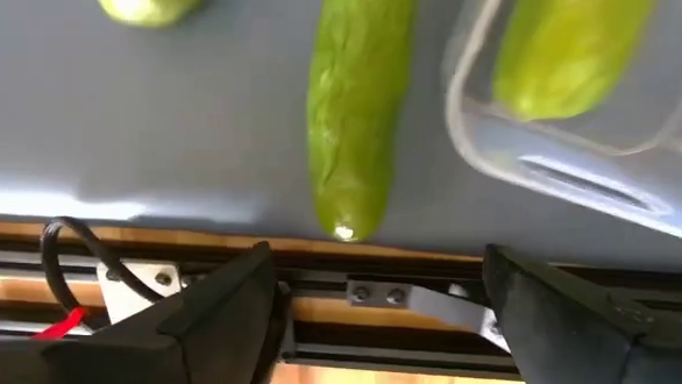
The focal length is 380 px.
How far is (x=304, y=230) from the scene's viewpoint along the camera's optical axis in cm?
22.4

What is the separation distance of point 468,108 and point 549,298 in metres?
0.132

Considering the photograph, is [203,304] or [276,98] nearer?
[203,304]

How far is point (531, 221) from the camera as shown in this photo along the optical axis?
0.206 meters

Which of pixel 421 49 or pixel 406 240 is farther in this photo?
pixel 406 240

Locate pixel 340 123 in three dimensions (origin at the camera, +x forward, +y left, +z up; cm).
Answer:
(15.8, 0.0, 2.8)

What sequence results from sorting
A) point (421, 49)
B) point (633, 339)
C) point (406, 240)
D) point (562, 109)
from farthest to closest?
point (406, 240)
point (421, 49)
point (562, 109)
point (633, 339)

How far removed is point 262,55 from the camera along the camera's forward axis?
0.624ft

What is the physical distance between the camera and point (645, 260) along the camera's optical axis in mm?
208

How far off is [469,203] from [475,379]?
4.78 inches

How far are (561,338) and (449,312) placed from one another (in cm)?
13.8

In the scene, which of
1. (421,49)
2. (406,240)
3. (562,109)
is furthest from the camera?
(406,240)

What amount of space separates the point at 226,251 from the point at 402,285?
0.357 ft

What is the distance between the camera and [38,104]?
208 millimetres

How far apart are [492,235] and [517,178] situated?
3.5 cm

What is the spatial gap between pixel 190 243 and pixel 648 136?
0.846 feet

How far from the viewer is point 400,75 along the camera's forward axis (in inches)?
6.47

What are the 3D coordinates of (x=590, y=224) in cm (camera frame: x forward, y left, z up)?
(20.4, -13.8, -1.8)

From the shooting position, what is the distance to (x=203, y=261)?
0.230 m

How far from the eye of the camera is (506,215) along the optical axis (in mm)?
206

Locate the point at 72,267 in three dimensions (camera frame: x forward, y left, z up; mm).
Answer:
(226, 161, -45)

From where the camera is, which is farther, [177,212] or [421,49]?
[177,212]

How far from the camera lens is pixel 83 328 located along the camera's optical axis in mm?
222
